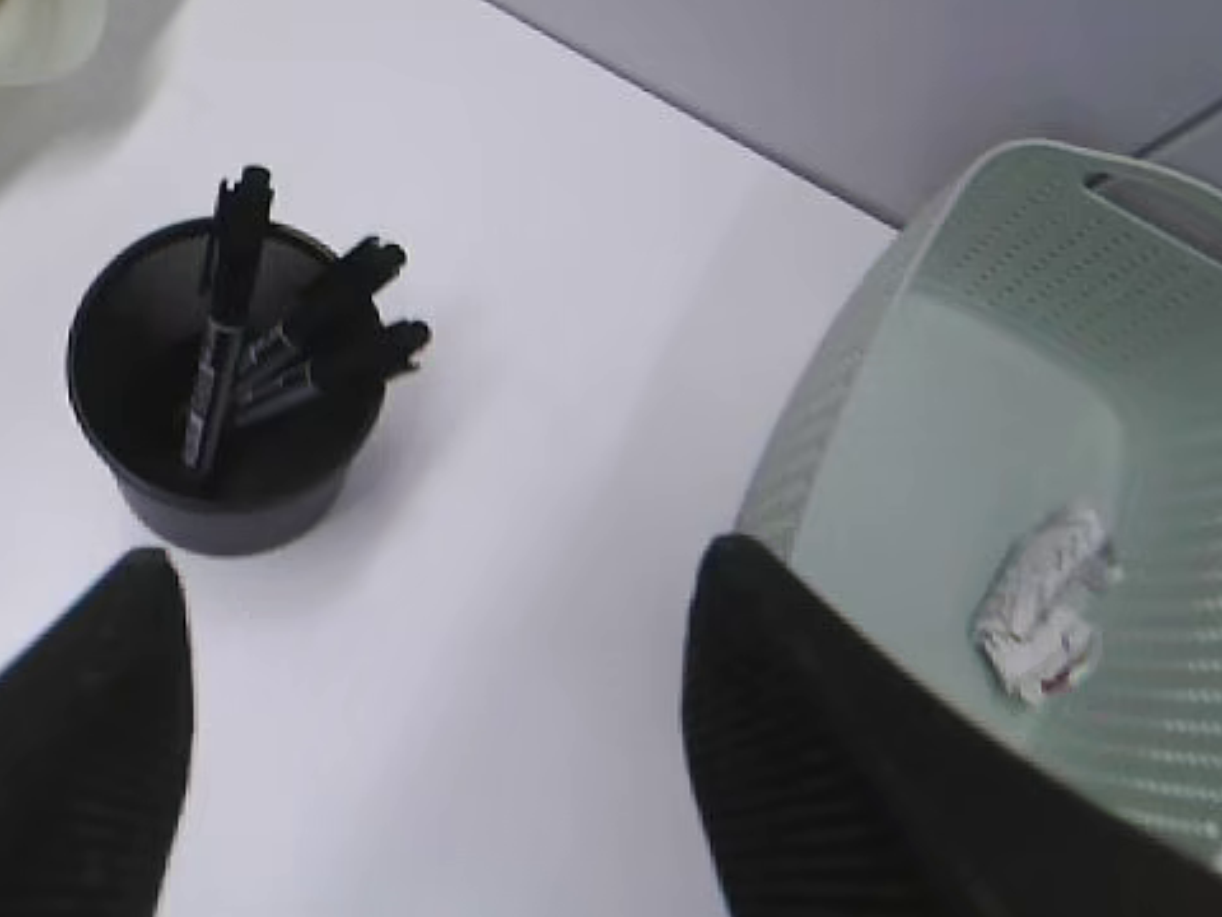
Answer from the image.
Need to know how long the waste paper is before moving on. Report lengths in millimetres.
That's around 70 millimetres.
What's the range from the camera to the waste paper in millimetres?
Its depth is about 432 millimetres.
